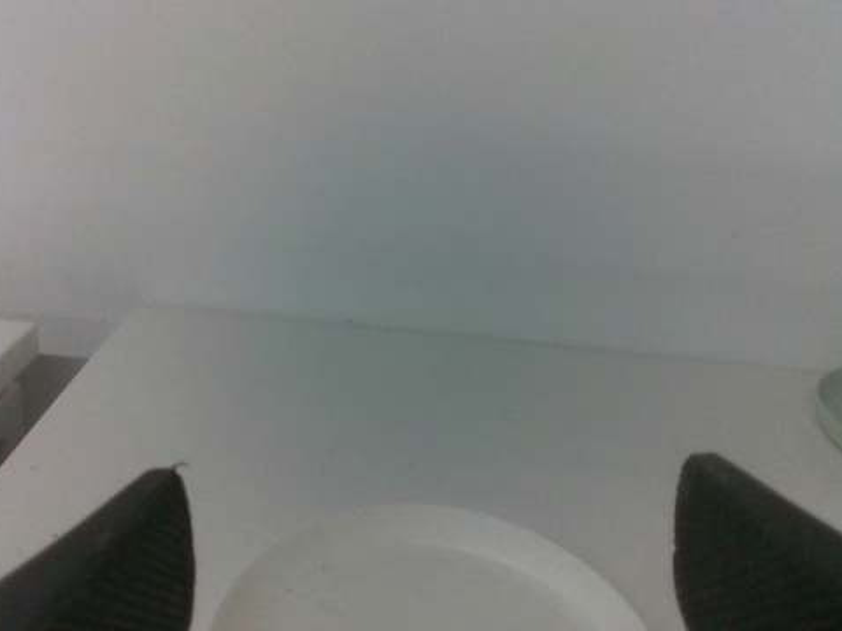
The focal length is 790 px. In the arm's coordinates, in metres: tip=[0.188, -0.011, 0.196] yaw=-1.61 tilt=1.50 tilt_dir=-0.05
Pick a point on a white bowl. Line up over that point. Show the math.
White bowl: pixel (427, 570)
Going straight down, the gripper lands: below the image
Offset right in the image ≈ 0.034 m
Offset up in the image ≈ 0.211 m
Image right, in the arm's axes = (cos(yaw), sin(yaw)) = (cos(-1.61), sin(-1.61)) = (-0.039, -0.999)
Image up, in the arm's axes = (-sin(yaw), cos(yaw)) = (0.999, -0.039)
Move = offset right × image right + offset up × image up = 0.034 × (-0.039, -0.999) + 0.211 × (0.999, -0.039) = (0.209, -0.042) m
Goal = tip + move = (0.188, -0.011) + (0.209, -0.042) = (0.397, -0.053) m
Length of the move = √(0.209² + (-0.042)²) = 0.213 m
Lined up before moving (within 0.02 m)? 0.213 ≥ 0.02, so no
